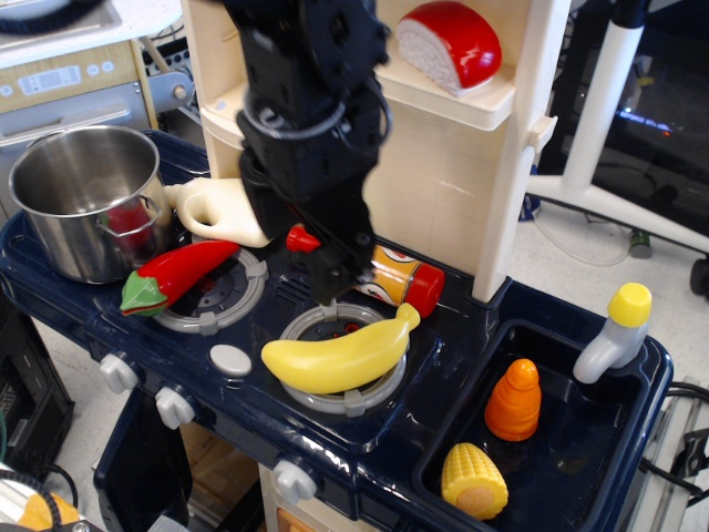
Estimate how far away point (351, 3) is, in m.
0.23
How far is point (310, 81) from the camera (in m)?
0.24
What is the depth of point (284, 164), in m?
0.28
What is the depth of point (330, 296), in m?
0.32
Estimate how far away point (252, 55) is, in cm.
24.6
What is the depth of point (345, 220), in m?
0.29
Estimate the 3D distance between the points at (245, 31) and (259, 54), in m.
0.009
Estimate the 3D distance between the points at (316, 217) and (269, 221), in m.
0.07
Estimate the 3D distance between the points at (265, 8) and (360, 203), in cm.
9.0
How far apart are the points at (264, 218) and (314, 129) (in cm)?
10.5
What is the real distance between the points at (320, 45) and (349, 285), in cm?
14.2
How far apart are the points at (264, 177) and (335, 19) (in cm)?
10.9
